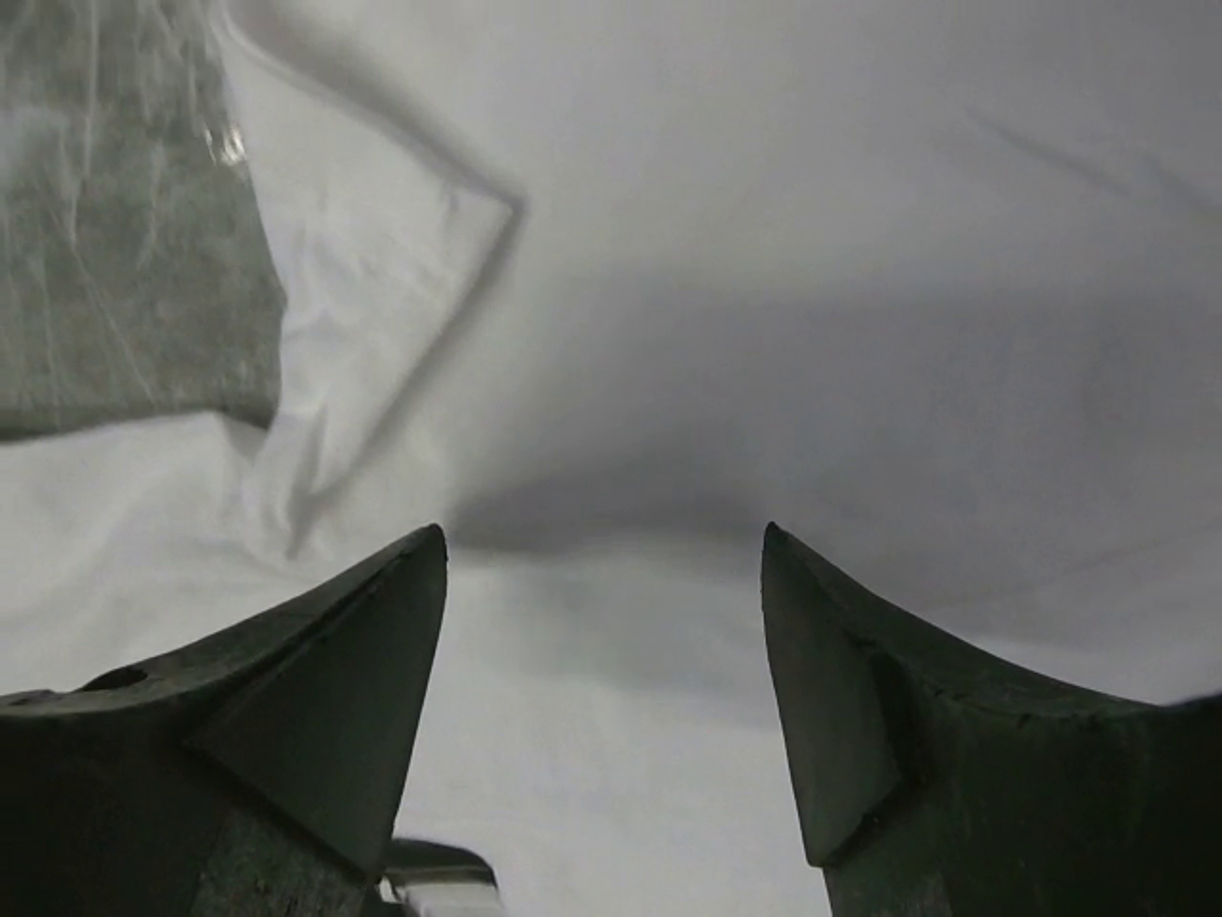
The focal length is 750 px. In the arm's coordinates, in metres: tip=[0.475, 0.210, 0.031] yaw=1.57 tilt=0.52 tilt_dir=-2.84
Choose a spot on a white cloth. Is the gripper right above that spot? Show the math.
White cloth: pixel (655, 277)
Where the gripper would land: (611, 521)
Error right in the picture ≈ 0.010 m
Error up in the picture ≈ 0.051 m
Picture right, in the arm's axes = (cos(yaw), sin(yaw)) = (cos(1.57), sin(1.57)) = (0.001, 1.000)
Picture up, in the arm's axes = (-sin(yaw), cos(yaw)) = (-1.000, 0.001)
Move = error right × picture right + error up × picture up = 0.010 × (0.001, 1.000) + 0.051 × (-1.000, 0.001) = (-0.051, 0.010) m
Target = tip + move = (0.475, 0.210) + (-0.051, 0.010) = (0.424, 0.220) m
Distance to move = √((-0.051)² + 0.010²) = 0.052 m
Lined up (within 0.02 m)? 0.052 ≥ 0.02, so no
